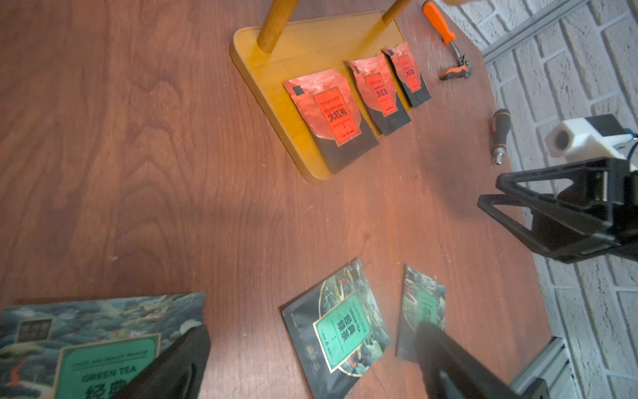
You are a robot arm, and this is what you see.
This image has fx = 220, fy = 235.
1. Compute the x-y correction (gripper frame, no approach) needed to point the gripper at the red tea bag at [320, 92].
0.6 centimetres right, 8.2 centimetres up
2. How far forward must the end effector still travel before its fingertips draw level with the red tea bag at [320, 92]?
17.9 centimetres
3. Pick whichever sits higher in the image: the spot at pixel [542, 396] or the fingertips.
the fingertips
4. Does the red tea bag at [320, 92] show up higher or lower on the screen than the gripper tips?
higher
